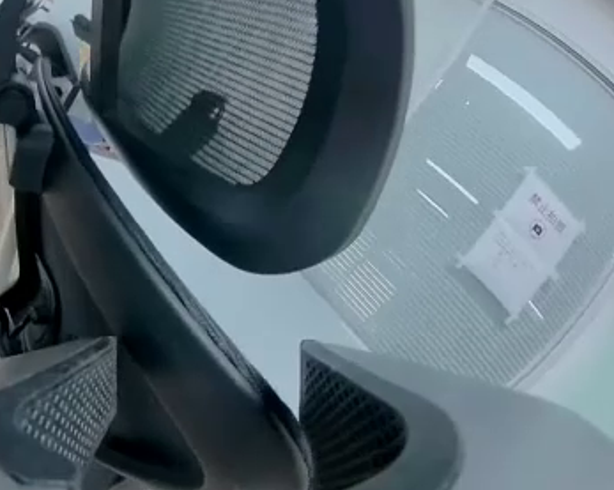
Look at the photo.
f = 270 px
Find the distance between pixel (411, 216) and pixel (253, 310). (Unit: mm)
About 748mm, straight-line.

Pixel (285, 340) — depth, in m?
Its depth is about 0.649m.

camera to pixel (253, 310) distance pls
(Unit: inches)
Approximately 25.4in.

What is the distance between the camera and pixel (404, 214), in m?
The camera is 1.097m from pixel (404, 214).

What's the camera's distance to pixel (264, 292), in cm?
That's 75.8cm.

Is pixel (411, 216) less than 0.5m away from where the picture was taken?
no

